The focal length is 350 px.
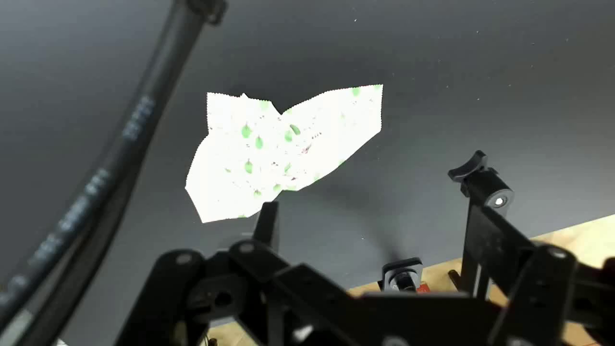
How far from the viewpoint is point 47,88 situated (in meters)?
0.382

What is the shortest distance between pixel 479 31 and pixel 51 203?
0.591 metres

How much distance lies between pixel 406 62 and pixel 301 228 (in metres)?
0.295

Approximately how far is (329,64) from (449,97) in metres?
0.181

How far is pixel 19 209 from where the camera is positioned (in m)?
0.459

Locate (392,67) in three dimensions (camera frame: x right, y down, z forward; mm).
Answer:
(104, -134, 443)

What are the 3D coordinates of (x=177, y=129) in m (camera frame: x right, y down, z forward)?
(-0.163, -0.055, 0.435)

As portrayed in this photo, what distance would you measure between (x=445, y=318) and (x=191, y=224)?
1.589ft

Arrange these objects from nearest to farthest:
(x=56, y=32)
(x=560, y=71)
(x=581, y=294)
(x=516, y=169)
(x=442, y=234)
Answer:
(x=581, y=294) → (x=56, y=32) → (x=560, y=71) → (x=516, y=169) → (x=442, y=234)

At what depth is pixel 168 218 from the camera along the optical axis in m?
0.509

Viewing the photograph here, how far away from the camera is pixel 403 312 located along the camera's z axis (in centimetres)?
9.0

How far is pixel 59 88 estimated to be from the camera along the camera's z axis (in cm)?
38.4

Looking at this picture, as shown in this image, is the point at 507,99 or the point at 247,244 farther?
the point at 507,99

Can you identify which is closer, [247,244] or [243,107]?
[247,244]

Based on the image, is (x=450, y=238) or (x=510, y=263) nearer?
(x=510, y=263)

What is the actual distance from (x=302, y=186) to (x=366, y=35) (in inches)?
8.20

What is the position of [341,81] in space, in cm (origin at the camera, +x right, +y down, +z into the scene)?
(4.0, -11.6, 44.0)

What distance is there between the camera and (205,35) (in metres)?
0.380

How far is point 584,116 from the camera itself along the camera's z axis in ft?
1.807

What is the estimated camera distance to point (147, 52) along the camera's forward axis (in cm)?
37.9

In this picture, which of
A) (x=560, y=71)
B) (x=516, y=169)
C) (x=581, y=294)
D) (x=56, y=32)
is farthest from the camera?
(x=516, y=169)

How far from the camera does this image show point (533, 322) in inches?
3.01

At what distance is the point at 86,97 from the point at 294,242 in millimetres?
355
